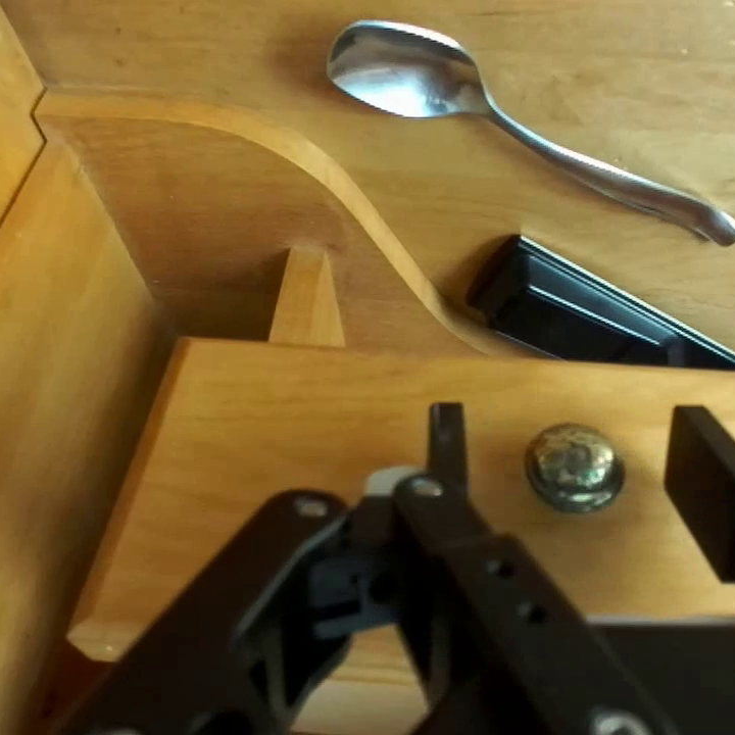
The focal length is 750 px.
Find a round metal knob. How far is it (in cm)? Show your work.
Position in the image: (576, 469)
Endpoints: (527, 469), (623, 469)
Size in the image = 623 - 527 = 96 px
Actual size ≈ 2.1 cm
Distance from the camera = focal length · actual size / size in the image = 750 · 2.1 / 96 = 16.4 cm
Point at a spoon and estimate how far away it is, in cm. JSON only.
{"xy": [413, 76], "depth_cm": 28.2}
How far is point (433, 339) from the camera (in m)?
0.419
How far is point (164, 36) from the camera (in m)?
0.291
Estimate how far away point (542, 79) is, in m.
0.295
